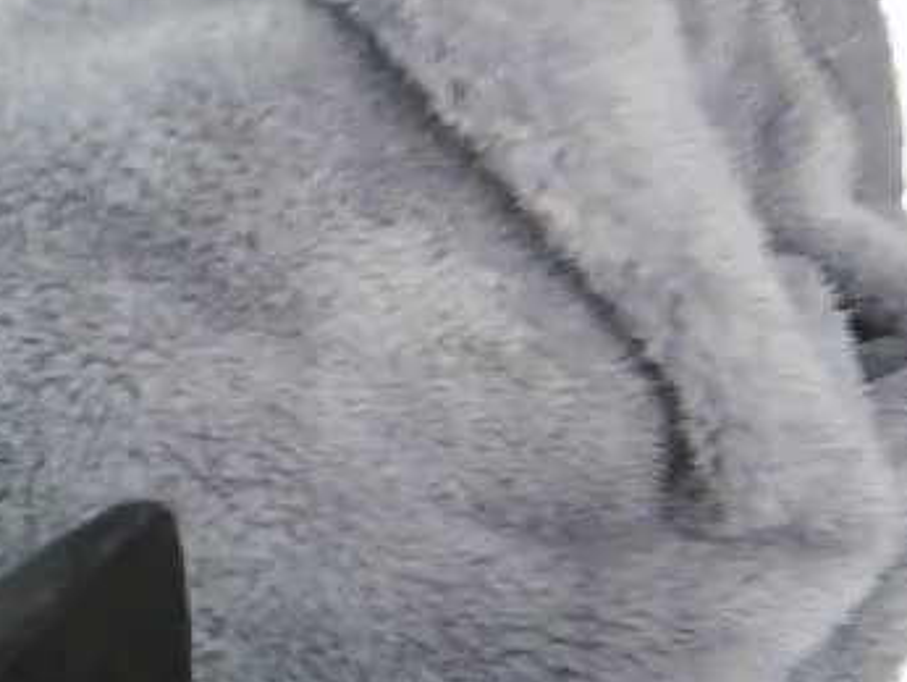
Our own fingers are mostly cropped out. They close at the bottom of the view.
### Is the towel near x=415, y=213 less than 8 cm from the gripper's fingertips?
yes

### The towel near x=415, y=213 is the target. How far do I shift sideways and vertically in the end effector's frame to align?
left: 2.0 cm, then up: 2.8 cm

